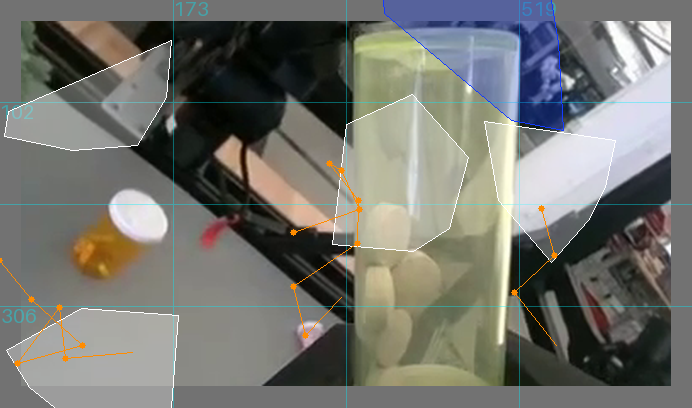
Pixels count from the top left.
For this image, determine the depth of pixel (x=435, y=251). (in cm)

7.6 centimetres

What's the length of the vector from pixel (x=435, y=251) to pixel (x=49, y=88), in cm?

55.0 centimetres

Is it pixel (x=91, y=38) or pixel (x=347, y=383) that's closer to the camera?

Pixel (x=347, y=383)

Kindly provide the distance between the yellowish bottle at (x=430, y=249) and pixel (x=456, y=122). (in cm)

1.7 centimetres

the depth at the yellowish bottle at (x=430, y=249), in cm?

7.6 centimetres

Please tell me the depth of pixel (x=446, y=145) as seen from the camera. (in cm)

7.3 centimetres

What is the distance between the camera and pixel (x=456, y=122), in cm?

7.3 centimetres

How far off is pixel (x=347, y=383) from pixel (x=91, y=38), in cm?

63.6 centimetres

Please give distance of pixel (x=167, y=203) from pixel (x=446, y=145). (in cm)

51.4 centimetres

